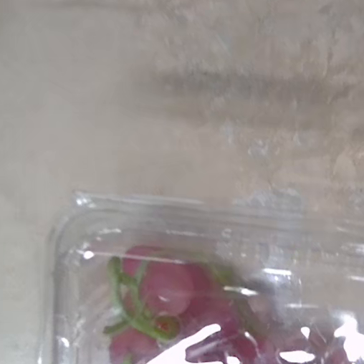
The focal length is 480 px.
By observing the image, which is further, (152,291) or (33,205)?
(33,205)

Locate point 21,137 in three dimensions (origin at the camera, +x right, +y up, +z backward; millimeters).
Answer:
(-62, 15, -222)

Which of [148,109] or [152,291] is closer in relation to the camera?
[152,291]

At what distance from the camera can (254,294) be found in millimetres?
212

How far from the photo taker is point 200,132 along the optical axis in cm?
21.0

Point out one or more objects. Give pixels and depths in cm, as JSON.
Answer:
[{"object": "mottled beige bench", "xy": [357, 16], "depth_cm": 19.7}]

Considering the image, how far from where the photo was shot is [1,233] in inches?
8.93

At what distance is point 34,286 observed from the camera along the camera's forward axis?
0.745 ft

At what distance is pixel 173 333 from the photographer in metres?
0.184

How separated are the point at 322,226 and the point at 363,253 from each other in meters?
0.023

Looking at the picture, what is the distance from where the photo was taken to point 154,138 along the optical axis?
0.700 feet

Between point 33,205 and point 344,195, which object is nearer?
point 344,195

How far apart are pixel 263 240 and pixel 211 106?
2.25 inches

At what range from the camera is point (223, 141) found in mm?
209

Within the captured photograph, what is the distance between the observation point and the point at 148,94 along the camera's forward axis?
0.212 metres

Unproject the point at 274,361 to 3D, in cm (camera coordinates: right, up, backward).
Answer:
(4.0, -7.1, -19.6)

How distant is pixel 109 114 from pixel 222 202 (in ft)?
0.184

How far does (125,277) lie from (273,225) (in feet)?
0.215
